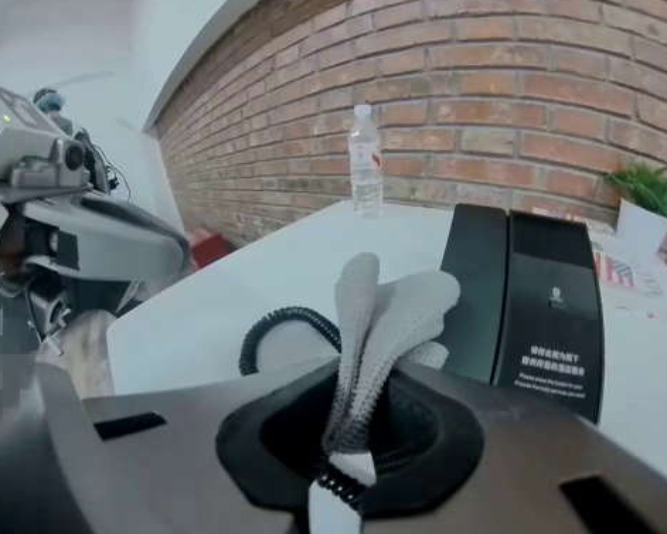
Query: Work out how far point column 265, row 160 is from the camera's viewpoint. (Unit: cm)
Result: 76.2 centimetres.
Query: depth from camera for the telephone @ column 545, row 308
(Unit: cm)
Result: 9.6 centimetres.
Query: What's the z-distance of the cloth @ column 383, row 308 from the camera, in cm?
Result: 10.7 centimetres.
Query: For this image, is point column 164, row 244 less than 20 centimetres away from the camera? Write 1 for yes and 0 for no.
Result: 1
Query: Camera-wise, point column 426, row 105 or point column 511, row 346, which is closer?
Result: Point column 511, row 346.
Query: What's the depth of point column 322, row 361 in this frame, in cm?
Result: 10.1 centimetres.
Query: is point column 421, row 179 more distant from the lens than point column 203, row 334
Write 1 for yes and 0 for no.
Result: 1
